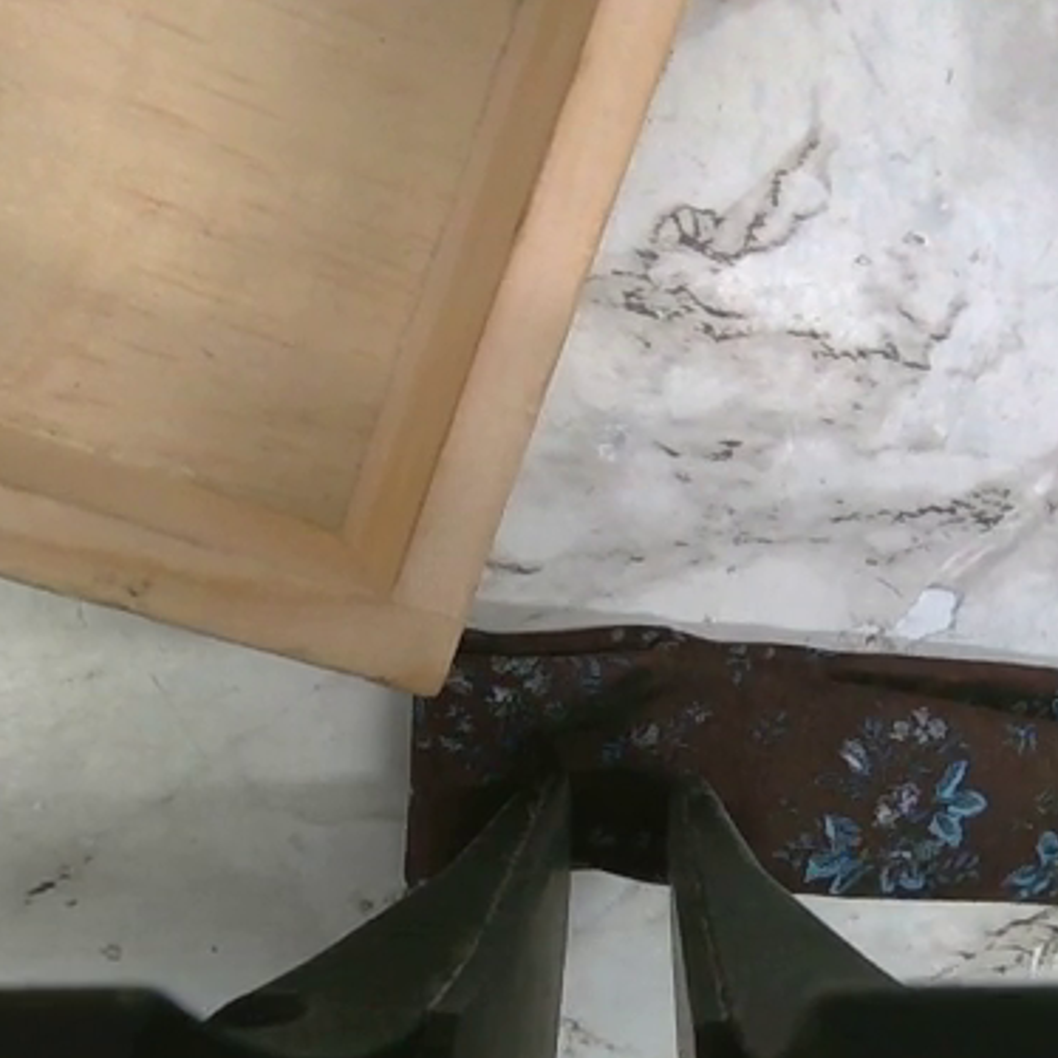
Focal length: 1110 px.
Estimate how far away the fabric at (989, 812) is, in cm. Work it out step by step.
Actual size: about 3.7 cm
Edge pixels: (984, 898), (1000, 666)
Size in pixels = sqrt((1000 - 984)^2 + (898 - 666)^2) = 233 px
Distance = focal length * actual size / size in pixels = 1110 * 3.7 / 233 = 17.6 cm
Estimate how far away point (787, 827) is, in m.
0.163
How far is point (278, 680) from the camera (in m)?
0.140
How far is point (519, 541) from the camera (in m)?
0.147
